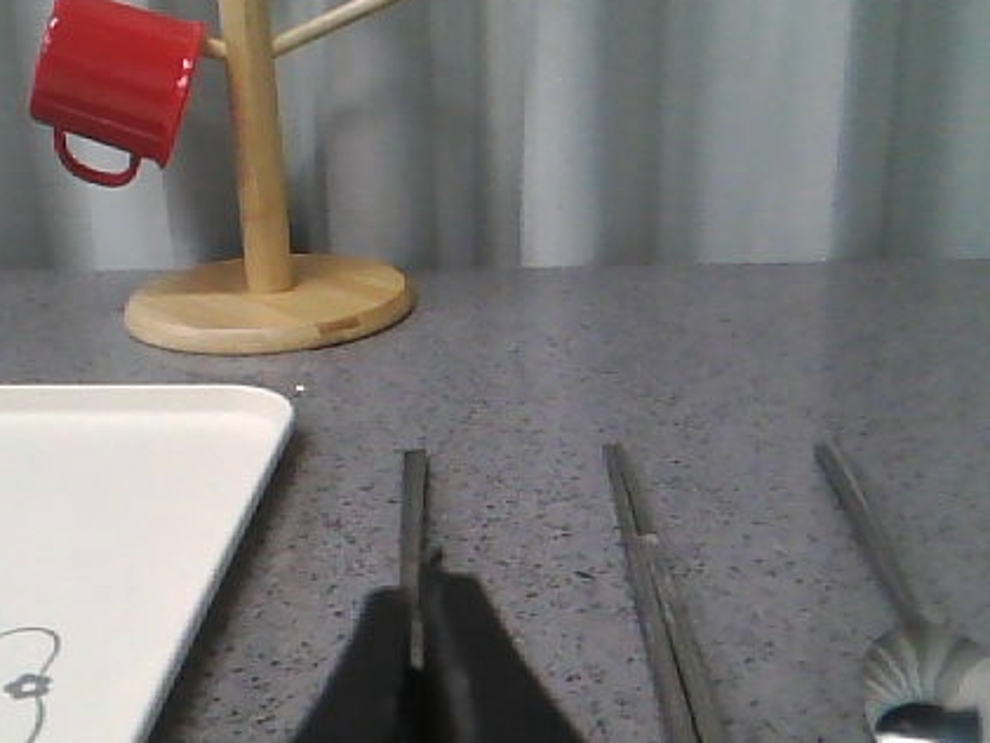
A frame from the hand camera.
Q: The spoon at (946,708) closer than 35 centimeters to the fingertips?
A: yes
